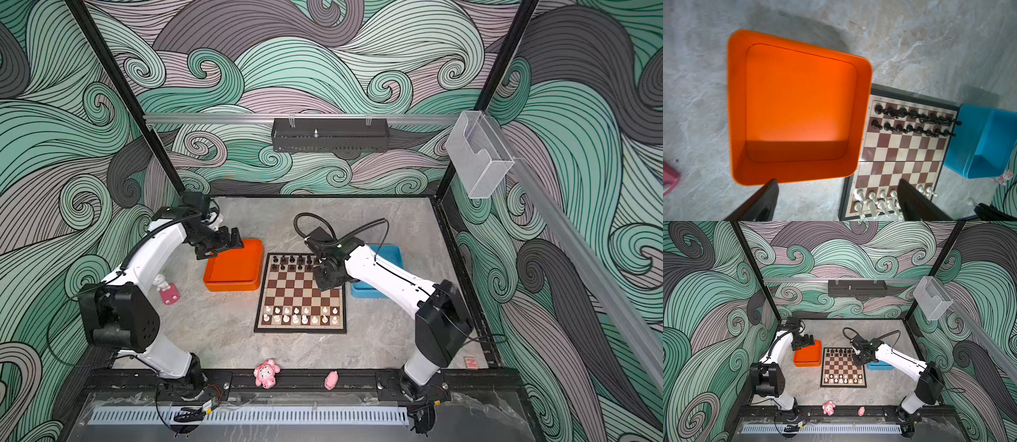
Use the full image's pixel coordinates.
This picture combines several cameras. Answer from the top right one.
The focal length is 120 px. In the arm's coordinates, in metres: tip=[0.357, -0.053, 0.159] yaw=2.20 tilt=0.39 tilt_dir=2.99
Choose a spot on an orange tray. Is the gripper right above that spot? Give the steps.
Orange tray: at (797, 114)
Where the gripper would land: (814, 126)
Error right in the picture ≈ -0.030 m
Error up in the picture ≈ 0.024 m
Picture right, in the arm's axes = (cos(yaw), sin(yaw)) = (cos(2.20), sin(2.20)) = (-0.589, 0.808)
Picture up, in the arm's axes = (-sin(yaw), cos(yaw)) = (-0.808, -0.589)
Move = error right · picture right + error up · picture up = -0.030 · (-0.589, 0.808) + 0.024 · (-0.808, -0.589) = (-0.002, -0.038) m
Goal = tip + move = (0.357, -0.053) + (-0.002, -0.038) = (0.355, -0.091) m
Distance to move = √((-0.002)² + (-0.038)²) = 0.038 m
Lined up (within 0.02 m)? 0.038 ≥ 0.02, so no
